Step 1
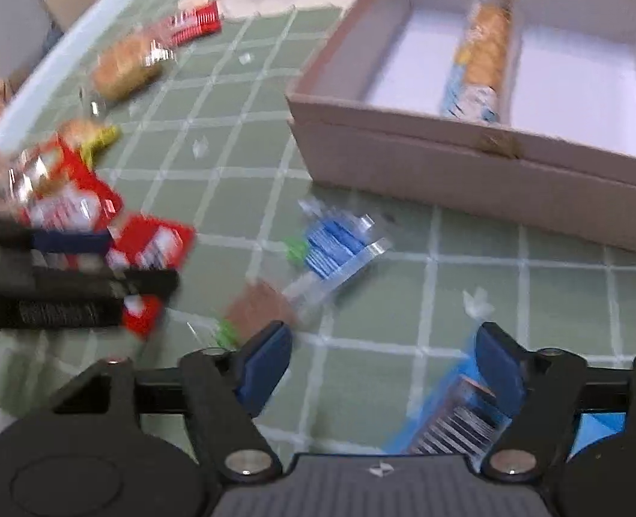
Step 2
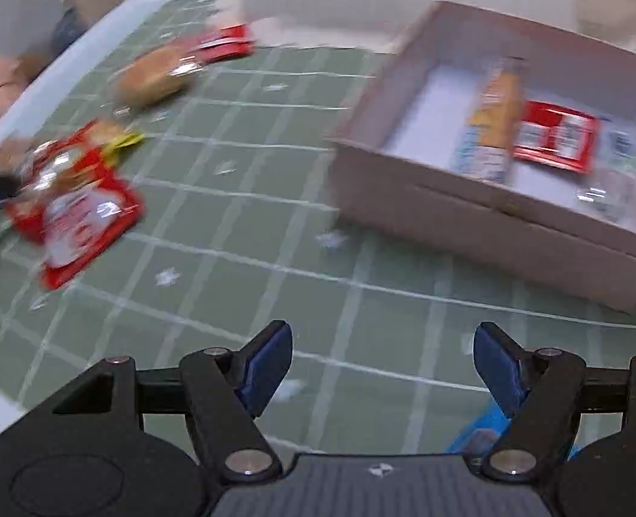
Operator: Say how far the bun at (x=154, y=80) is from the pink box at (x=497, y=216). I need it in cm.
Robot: 32.3 cm.
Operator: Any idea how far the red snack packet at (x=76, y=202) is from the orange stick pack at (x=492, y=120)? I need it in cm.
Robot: 30.9 cm.
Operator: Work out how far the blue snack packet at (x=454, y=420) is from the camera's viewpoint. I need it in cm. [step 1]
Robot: 17.2 cm.
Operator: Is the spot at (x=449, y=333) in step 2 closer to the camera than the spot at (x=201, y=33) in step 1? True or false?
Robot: True.
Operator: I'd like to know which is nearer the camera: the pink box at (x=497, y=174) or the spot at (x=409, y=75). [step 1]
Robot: The pink box at (x=497, y=174).
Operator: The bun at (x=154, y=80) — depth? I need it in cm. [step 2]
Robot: 37.2 cm.
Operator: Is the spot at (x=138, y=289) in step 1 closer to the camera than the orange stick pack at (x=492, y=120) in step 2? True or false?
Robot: True.
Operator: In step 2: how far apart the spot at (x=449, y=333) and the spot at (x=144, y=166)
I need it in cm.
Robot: 26.8 cm.
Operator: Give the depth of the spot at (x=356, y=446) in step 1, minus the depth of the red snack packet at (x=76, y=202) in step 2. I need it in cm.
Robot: -11.4 cm.
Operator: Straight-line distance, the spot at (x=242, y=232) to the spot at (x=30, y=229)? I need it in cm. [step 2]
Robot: 18.3 cm.
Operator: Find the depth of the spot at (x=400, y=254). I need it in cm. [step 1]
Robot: 23.1 cm.
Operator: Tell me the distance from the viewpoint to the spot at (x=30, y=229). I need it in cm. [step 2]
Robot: 30.6 cm.
